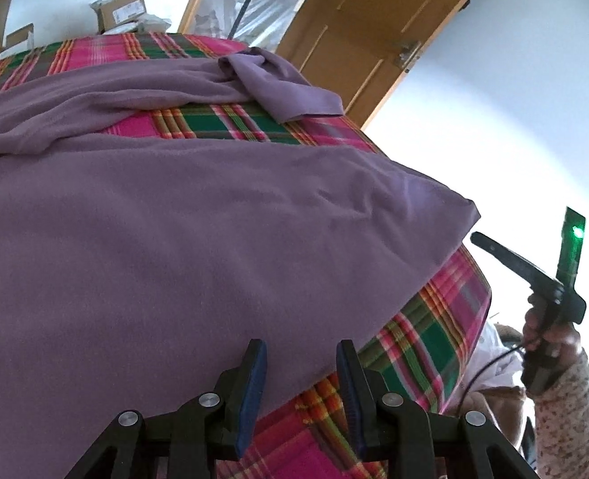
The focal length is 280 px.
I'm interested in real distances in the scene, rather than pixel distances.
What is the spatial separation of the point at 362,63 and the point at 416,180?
129.3cm

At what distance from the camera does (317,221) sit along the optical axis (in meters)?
0.195

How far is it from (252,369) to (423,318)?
0.156m

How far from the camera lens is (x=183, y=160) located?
0.173 meters

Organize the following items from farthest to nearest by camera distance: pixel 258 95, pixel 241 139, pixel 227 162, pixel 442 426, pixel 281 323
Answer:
1. pixel 258 95
2. pixel 241 139
3. pixel 227 162
4. pixel 281 323
5. pixel 442 426

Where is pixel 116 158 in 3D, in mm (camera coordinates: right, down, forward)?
(-117, -57, 150)

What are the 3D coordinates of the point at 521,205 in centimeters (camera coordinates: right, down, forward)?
(110.6, -21.1, 101.2)

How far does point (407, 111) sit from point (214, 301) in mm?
1569

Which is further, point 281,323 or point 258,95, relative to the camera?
point 258,95

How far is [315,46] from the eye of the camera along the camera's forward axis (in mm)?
1431

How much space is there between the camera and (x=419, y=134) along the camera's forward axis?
1.331 metres

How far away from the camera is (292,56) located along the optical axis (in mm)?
1591

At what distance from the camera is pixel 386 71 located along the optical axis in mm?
1128

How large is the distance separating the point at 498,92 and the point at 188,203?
4.935ft

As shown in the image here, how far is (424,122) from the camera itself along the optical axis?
128.5cm

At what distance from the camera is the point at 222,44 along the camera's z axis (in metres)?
0.480

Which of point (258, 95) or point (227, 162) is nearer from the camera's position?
point (227, 162)

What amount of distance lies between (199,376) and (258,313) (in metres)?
0.043

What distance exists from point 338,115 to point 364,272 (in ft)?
0.738

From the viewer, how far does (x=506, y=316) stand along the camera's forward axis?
3.910 feet

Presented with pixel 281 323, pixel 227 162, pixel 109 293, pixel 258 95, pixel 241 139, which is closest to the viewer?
pixel 109 293

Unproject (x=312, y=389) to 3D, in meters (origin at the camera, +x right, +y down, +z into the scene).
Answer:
(0.009, 0.075, 0.123)

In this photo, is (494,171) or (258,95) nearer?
(258,95)
